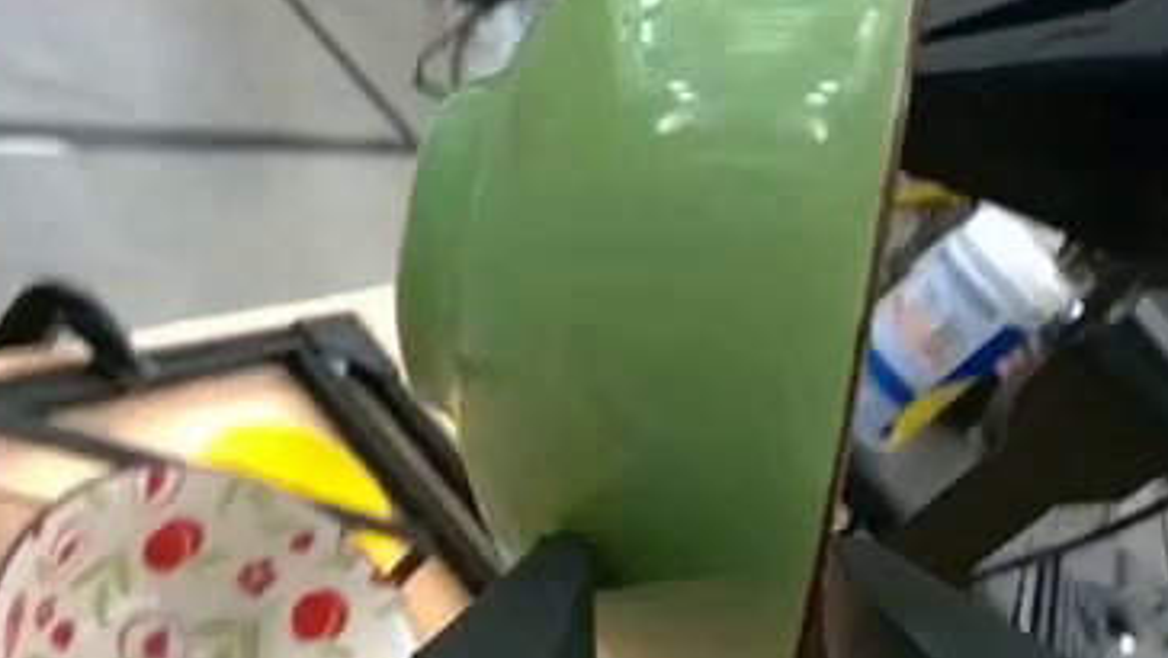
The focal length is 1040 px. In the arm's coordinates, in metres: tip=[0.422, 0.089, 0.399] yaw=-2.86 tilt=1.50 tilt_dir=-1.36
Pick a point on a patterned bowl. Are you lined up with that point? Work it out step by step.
Patterned bowl: at (190, 627)
Spot straight below the gripper: (689, 612)
Error right in the picture: about -0.020 m
Error up in the picture: about 0.140 m
Picture right, in the arm's axes = (cos(yaw), sin(yaw)) = (cos(-2.86), sin(-2.86)) = (-0.961, -0.278)
Picture up, in the arm's axes = (-sin(yaw), cos(yaw)) = (0.278, -0.961)
Move = error right * picture right + error up * picture up = -0.020 * (-0.961, -0.278) + 0.140 * (0.278, -0.961) = (0.058, -0.129) m
Goal = tip + move = (0.422, 0.089) + (0.058, -0.129) = (0.480, -0.040) m
Distance to move = sqrt(0.058^2 + (-0.129)^2) = 0.141 m
Lined up (within 0.02 m)? 0.141 >= 0.02, so no
